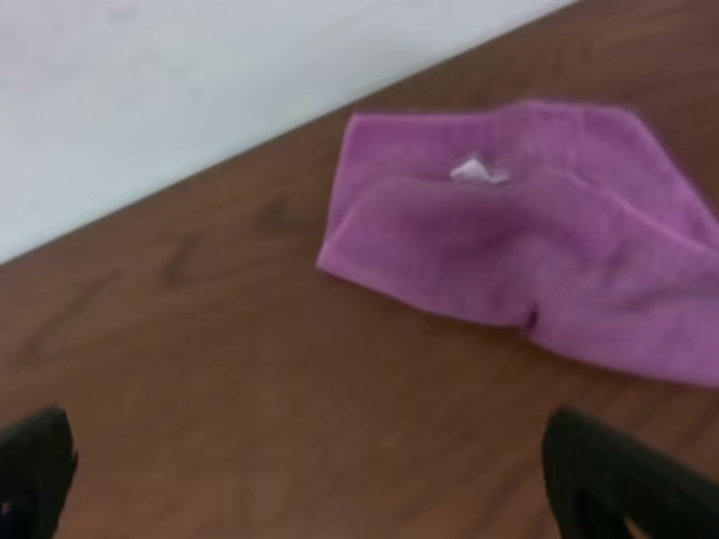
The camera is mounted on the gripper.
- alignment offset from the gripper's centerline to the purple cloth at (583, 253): Right by 16.4 centimetres and down by 3.9 centimetres.
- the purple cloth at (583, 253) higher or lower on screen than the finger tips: Higher.
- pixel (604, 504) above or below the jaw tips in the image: Below.
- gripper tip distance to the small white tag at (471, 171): 26.8 centimetres.
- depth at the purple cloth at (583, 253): 28.3 centimetres.
